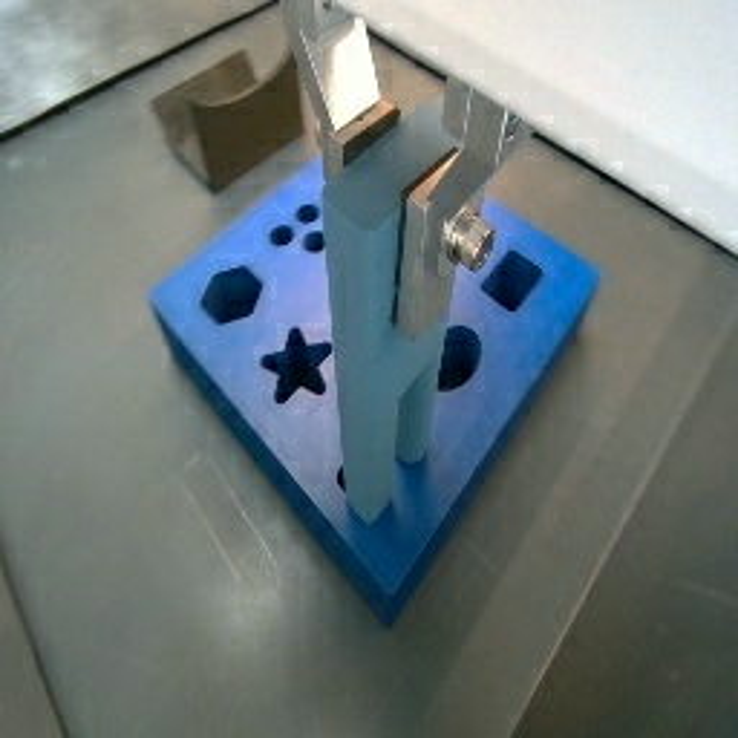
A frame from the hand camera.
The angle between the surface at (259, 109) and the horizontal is 87°.
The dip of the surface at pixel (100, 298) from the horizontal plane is 0°.
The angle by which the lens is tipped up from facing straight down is 37°.
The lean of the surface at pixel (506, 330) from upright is 89°.
